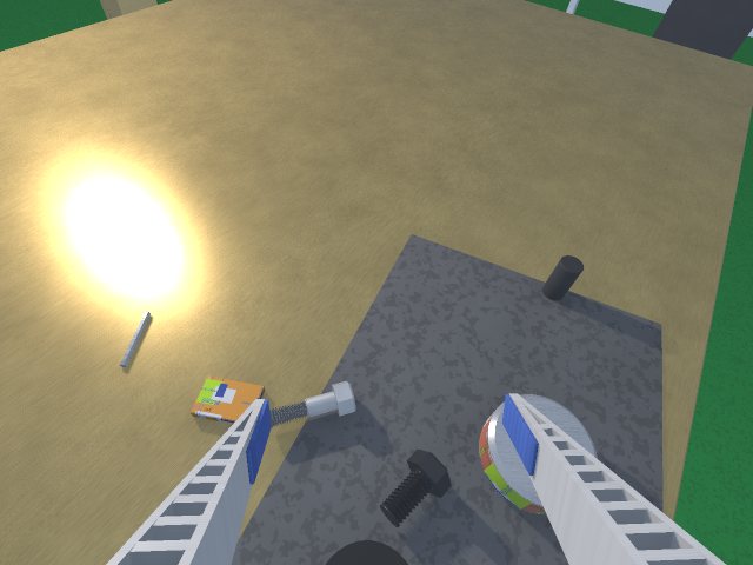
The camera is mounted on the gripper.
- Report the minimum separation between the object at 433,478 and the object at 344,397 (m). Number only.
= 0.06
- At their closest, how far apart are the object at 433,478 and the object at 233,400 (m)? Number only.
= 0.12
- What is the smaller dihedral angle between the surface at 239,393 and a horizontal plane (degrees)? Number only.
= 0
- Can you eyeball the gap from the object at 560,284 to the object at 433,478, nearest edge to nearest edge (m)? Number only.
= 0.23
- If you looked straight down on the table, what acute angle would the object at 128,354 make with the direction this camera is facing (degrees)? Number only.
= 2
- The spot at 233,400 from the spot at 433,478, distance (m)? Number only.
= 0.18
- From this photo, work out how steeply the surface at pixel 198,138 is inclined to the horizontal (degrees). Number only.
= 0
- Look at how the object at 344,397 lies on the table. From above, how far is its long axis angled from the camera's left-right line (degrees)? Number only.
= 18
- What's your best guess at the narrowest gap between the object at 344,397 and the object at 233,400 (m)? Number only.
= 0.01
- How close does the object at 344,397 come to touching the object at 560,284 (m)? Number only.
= 0.24
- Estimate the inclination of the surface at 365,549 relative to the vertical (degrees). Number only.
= 90
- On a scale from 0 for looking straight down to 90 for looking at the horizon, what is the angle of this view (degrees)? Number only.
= 38
